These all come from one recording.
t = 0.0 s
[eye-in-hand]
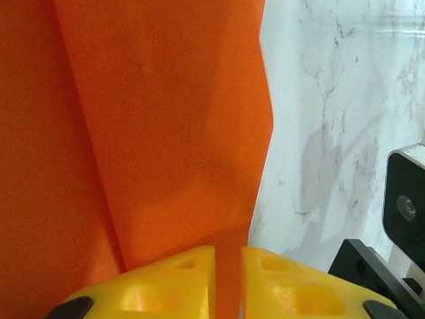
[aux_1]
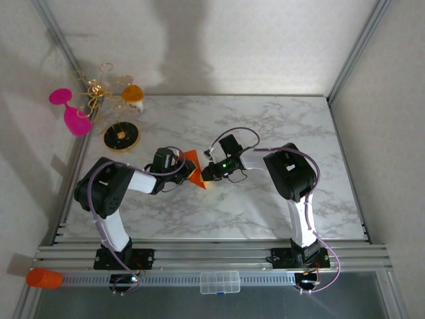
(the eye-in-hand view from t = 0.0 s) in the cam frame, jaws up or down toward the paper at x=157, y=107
up
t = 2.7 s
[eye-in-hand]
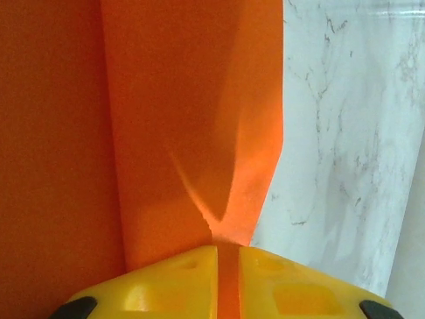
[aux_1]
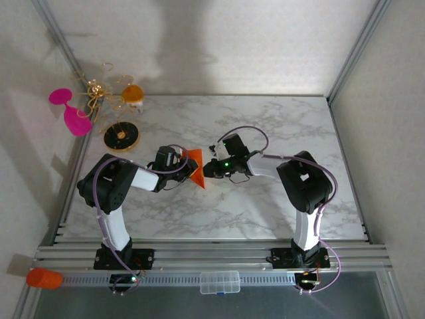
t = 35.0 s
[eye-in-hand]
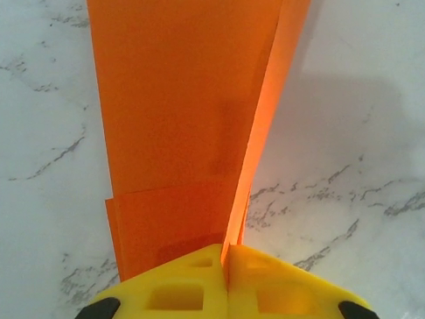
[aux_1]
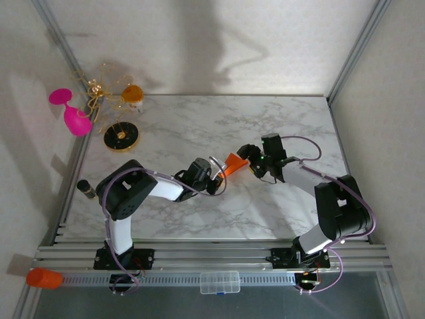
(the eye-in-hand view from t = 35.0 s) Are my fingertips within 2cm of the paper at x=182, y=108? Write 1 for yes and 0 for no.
0
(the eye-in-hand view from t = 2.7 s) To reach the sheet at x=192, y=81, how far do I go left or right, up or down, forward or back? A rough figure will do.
left 1cm, up 5cm, forward 1cm
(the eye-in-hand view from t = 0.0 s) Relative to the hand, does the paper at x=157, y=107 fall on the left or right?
left
